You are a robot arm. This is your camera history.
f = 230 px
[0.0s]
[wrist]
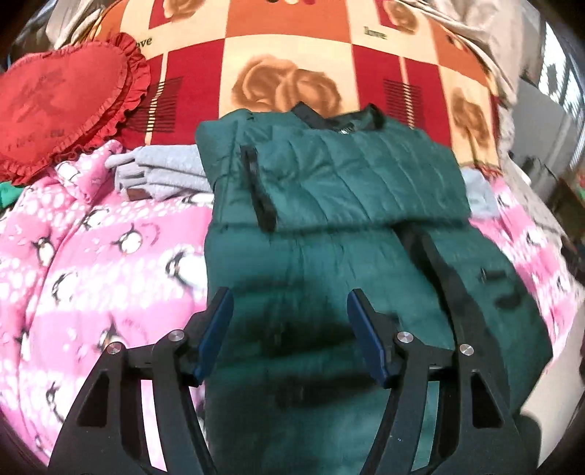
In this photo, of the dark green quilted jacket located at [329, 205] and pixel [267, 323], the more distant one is the dark green quilted jacket located at [329, 205].
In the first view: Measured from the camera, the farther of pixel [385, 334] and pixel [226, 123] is pixel [226, 123].
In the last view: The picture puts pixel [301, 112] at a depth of 34.2 cm.
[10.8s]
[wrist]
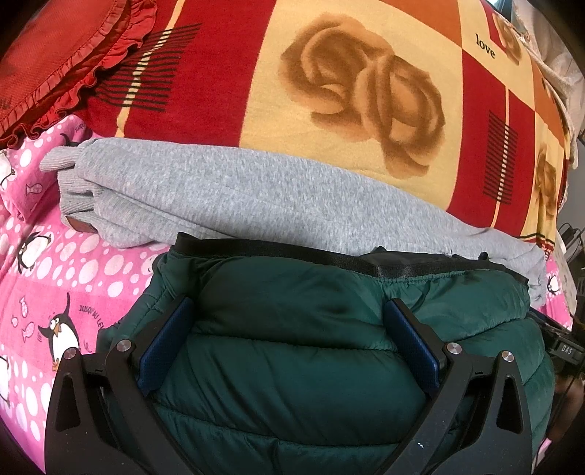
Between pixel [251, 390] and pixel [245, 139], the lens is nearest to pixel [251, 390].
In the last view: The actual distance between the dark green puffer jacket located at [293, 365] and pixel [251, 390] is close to 2.1 cm.
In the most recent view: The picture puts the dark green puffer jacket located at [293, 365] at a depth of 8.8 cm.
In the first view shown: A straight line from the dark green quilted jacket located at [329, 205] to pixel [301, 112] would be 22.0 cm long.
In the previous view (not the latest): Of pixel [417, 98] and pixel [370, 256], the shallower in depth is pixel [370, 256].
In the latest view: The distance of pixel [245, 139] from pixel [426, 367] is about 21.6 cm.
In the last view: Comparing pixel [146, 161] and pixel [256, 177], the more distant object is pixel [256, 177].
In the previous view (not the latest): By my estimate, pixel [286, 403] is 11.8 cm from the camera.
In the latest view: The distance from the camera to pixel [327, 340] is 10.0 cm.
